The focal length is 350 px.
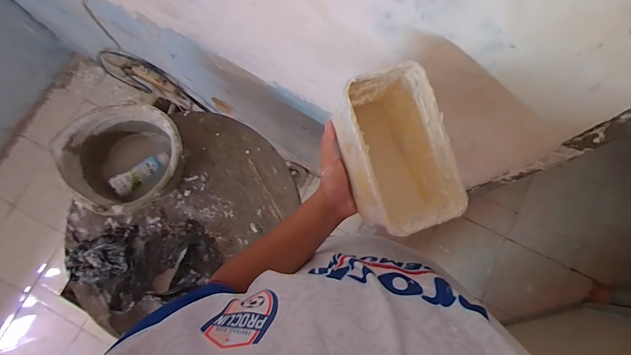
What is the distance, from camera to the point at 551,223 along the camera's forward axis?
1547 mm

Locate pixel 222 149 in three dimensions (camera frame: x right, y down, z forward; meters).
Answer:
(-0.244, -0.075, 0.915)

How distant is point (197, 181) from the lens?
912 mm

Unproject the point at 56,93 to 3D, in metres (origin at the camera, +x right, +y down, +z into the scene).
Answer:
(-1.484, -0.482, 1.991)

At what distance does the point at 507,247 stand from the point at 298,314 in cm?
160.9

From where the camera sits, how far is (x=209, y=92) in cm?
127.9

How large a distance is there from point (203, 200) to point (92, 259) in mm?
315

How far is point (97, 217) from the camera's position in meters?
0.92

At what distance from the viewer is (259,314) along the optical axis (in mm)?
306

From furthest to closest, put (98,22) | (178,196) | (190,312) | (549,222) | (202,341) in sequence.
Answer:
(549,222) > (98,22) > (178,196) > (190,312) > (202,341)

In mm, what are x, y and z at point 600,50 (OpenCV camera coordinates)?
(302, -134, 369)

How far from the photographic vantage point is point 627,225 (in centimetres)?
144.8

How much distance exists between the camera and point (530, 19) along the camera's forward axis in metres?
0.38

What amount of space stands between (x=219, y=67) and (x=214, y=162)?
309 millimetres

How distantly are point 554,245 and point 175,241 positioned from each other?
1599mm

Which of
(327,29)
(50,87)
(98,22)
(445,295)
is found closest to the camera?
(445,295)

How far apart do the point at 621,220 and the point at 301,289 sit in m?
1.71

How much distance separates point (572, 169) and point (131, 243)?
1669 millimetres

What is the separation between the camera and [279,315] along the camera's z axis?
0.992 feet

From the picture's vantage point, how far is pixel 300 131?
1224 mm

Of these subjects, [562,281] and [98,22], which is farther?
[562,281]

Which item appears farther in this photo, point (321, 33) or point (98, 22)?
point (98, 22)
